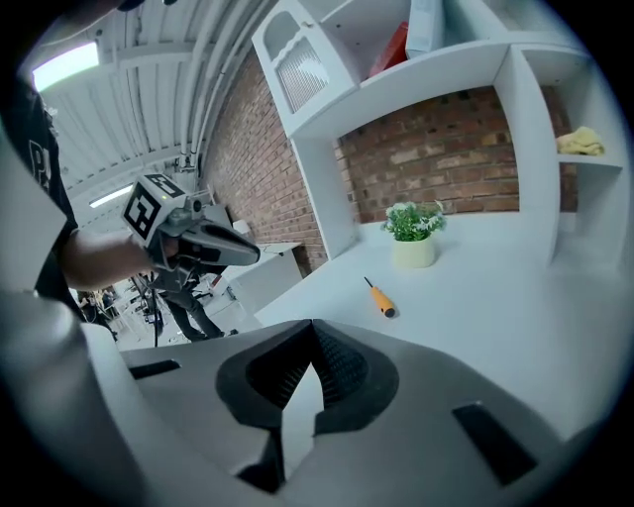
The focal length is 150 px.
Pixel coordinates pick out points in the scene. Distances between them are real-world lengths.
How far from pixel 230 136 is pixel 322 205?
1.695 meters

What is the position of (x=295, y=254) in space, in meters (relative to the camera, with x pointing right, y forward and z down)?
(-0.169, 1.385, 0.069)

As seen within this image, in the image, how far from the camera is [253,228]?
1.835 meters

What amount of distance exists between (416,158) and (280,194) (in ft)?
3.208

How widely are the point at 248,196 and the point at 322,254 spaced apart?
1136 millimetres

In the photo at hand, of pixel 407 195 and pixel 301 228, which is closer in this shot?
pixel 407 195

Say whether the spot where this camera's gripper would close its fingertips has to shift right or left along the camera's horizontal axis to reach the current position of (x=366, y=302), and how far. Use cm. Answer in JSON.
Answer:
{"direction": "right", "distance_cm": 13.1}

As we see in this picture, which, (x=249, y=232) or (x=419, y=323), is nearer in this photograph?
(x=419, y=323)

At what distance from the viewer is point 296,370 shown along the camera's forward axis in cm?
8.6

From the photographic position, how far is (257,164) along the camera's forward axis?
123.9cm

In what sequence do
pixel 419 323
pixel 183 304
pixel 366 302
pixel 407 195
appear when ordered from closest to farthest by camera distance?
pixel 419 323, pixel 366 302, pixel 407 195, pixel 183 304

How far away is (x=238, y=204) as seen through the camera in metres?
1.886

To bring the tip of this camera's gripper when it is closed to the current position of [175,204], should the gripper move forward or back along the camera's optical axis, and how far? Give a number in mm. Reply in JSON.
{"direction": "forward", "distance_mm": 50}

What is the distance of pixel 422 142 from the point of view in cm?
44.1

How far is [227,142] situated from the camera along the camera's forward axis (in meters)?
1.466

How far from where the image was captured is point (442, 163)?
42.9 centimetres

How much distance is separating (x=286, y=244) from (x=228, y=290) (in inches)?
63.18

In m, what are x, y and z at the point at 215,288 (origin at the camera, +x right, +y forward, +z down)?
(-1.125, 1.511, 0.471)

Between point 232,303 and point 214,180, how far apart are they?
85.41 inches

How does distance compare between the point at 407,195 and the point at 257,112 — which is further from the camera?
the point at 257,112

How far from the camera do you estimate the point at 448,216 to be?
1.482 ft

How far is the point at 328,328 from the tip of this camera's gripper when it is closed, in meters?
0.021

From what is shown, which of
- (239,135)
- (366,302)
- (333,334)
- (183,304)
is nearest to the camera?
(333,334)

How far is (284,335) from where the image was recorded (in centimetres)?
8.3

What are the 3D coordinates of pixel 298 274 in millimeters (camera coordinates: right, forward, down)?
(-124, 1212, 223)

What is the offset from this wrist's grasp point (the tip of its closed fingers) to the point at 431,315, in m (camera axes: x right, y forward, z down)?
(0.231, 0.122, 0.076)

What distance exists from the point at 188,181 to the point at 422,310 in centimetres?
460.4
